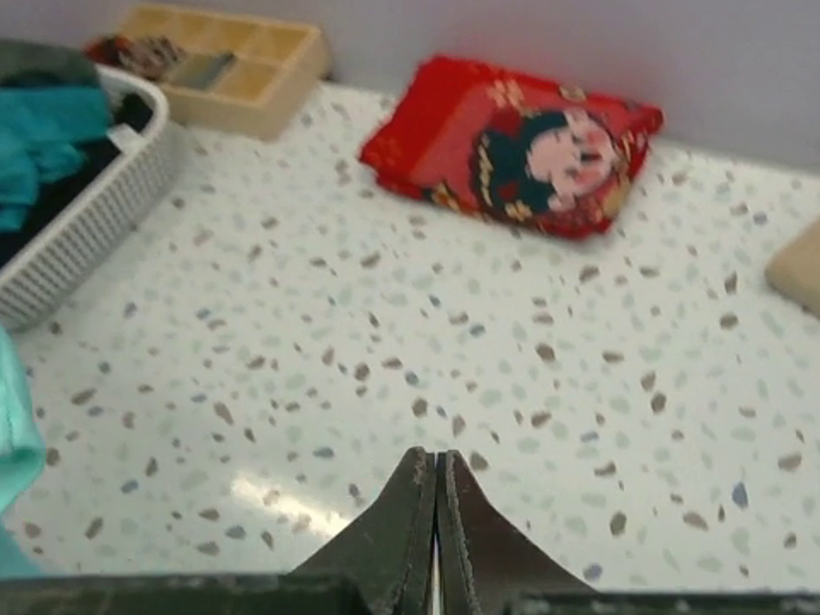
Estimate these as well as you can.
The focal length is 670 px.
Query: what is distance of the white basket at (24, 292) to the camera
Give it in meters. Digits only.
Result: 0.690
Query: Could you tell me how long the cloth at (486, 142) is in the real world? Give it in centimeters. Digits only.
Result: 27.6
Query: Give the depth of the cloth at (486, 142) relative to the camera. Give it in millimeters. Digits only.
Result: 721
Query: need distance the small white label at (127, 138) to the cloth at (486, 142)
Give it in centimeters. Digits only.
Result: 40.9
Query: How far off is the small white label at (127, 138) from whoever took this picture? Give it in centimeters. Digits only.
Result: 75.8
